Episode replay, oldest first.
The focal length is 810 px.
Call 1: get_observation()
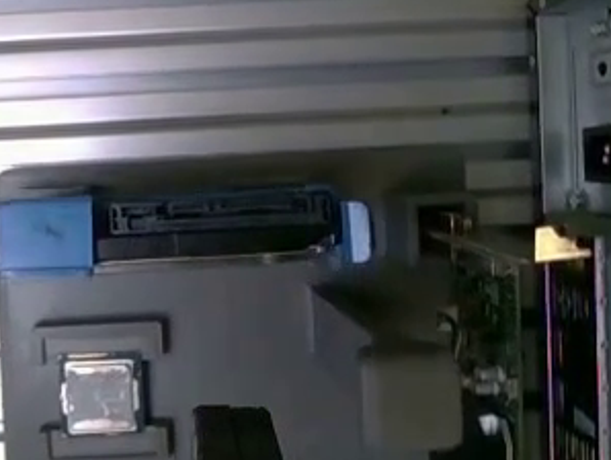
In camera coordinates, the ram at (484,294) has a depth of 331 mm.
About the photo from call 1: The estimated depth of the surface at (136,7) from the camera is 361 mm.
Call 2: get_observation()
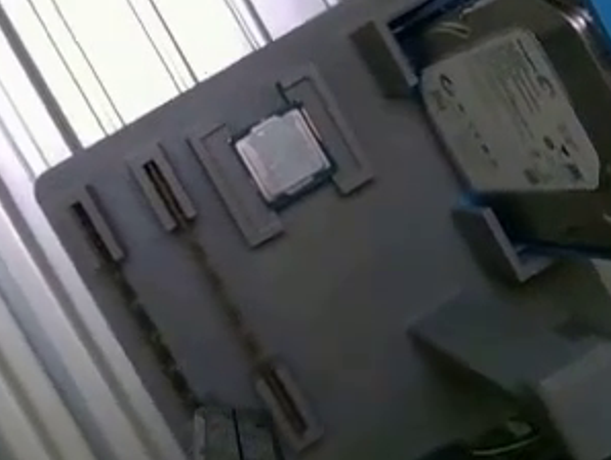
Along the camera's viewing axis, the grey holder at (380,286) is 381 mm out.
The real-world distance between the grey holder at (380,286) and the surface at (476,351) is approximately 70 mm.
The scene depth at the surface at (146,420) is 372 mm.
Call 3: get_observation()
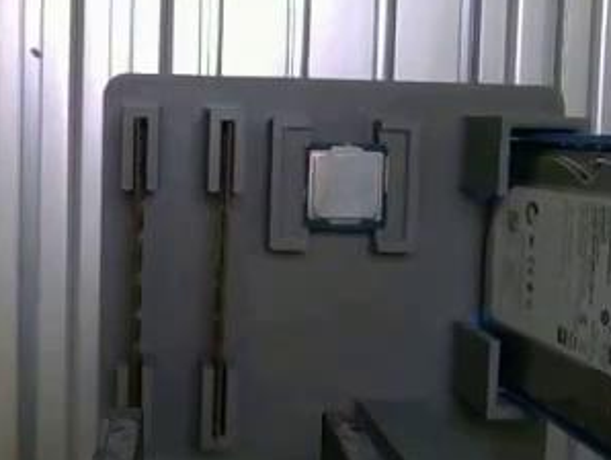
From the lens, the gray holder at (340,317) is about 374 mm away.
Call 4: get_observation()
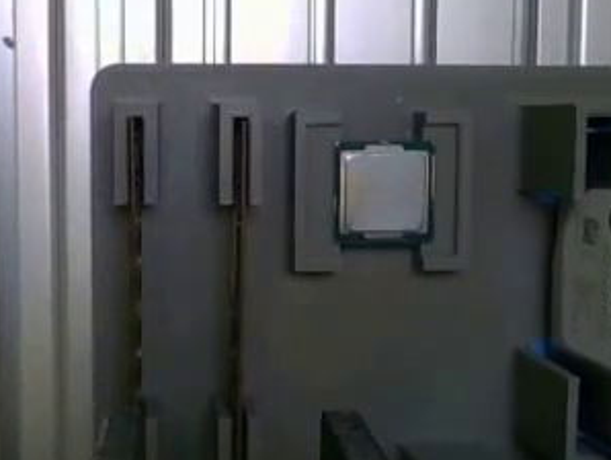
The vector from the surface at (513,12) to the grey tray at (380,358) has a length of 140 mm.
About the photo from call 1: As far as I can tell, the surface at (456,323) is 345 mm from the camera.
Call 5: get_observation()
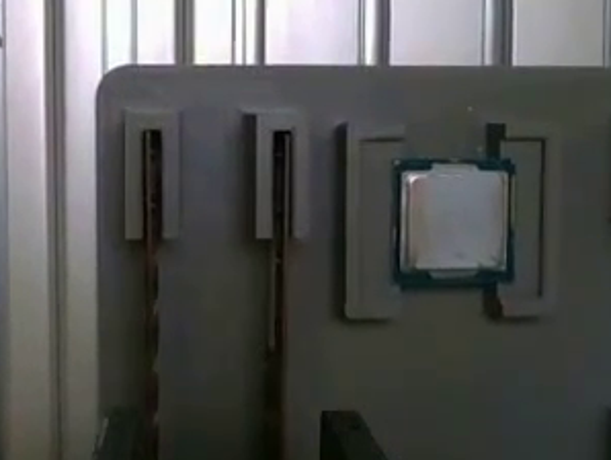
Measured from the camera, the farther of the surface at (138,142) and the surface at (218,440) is the surface at (218,440).
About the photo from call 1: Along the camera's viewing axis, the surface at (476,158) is 391 mm out.
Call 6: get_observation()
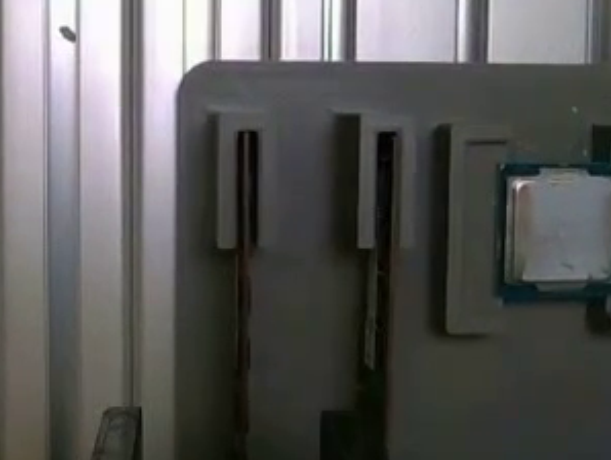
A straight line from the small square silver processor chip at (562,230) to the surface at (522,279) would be 17 mm long.
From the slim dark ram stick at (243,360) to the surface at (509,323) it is 79 mm.
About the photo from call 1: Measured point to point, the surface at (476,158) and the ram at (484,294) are 85 mm apart.
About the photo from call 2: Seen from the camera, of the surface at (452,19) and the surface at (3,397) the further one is the surface at (3,397).
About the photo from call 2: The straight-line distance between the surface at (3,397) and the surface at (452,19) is 252 mm.
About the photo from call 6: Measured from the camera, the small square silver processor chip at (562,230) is 237 mm away.
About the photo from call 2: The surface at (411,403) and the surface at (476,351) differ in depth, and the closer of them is the surface at (476,351).
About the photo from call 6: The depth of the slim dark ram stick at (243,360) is 234 mm.
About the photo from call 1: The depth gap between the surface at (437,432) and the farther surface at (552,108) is 140 mm.
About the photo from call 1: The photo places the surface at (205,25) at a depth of 367 mm.
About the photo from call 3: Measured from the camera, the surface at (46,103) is 344 mm away.
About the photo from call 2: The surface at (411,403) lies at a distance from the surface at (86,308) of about 154 mm.
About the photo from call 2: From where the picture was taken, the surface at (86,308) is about 364 mm away.
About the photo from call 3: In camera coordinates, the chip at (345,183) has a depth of 356 mm.
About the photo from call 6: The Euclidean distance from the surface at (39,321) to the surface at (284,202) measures 79 mm.
